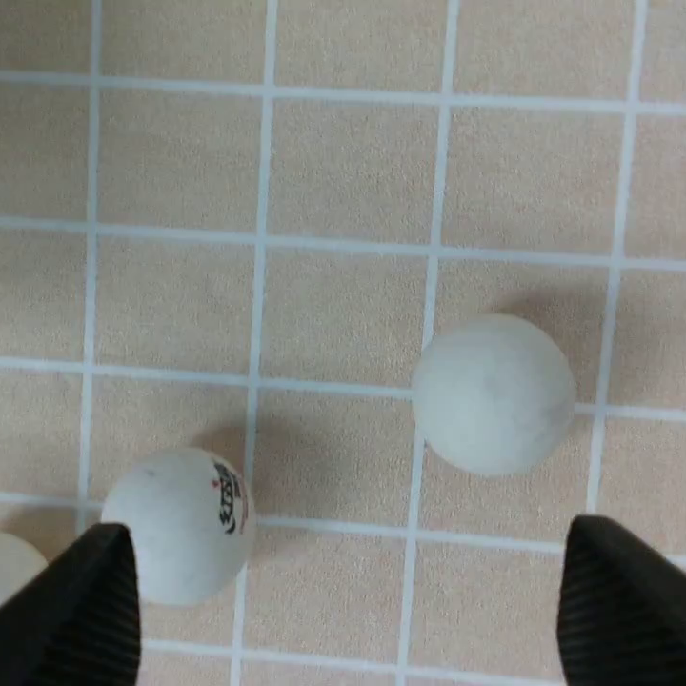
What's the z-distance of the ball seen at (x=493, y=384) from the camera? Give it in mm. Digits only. 198
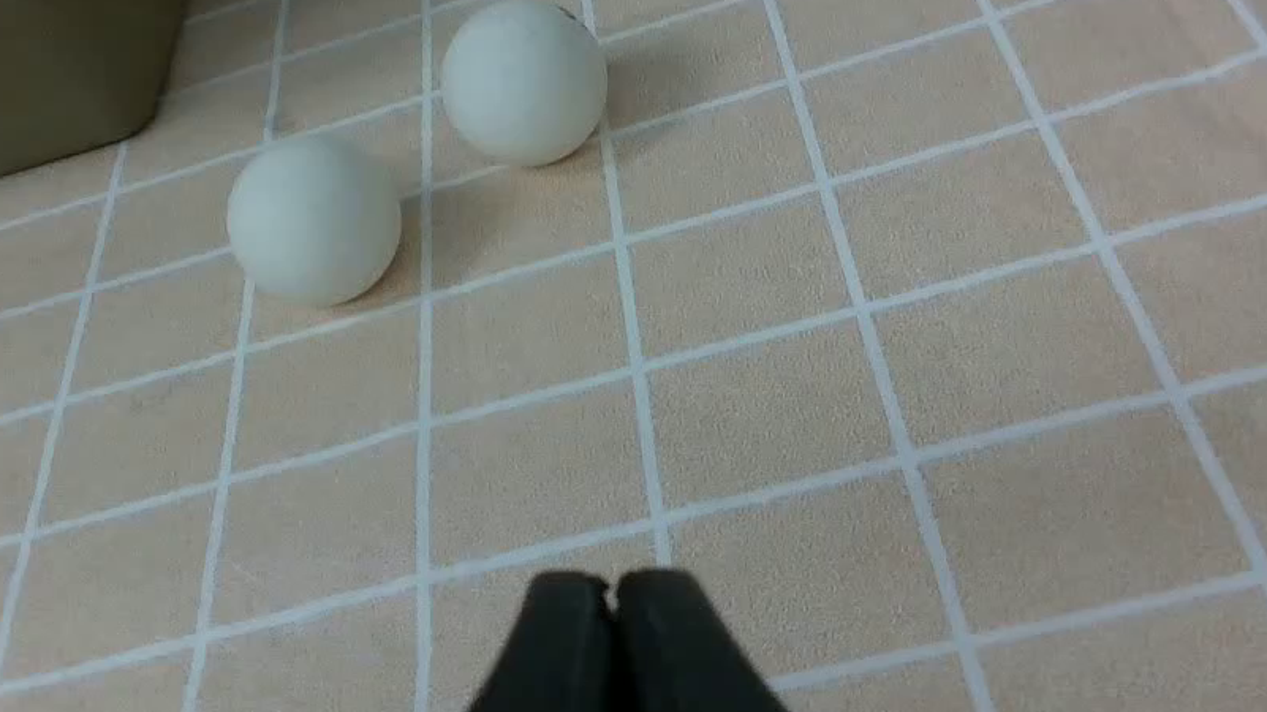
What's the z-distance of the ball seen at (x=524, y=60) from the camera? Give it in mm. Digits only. 327
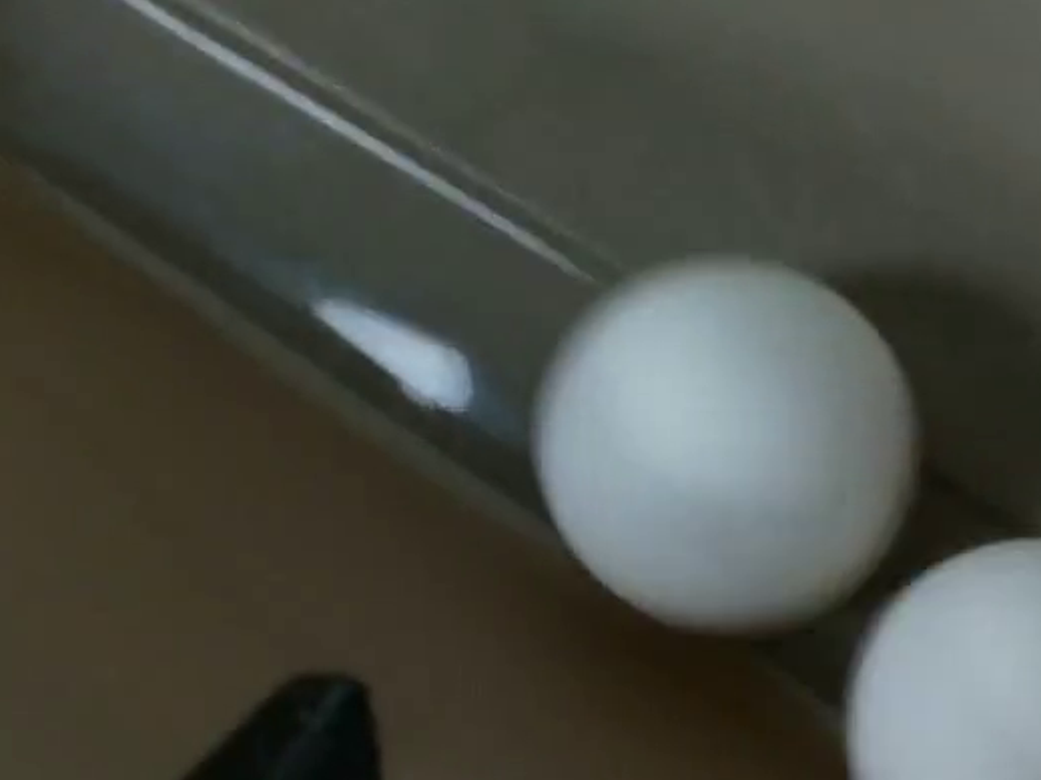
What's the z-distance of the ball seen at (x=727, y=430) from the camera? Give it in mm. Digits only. 178
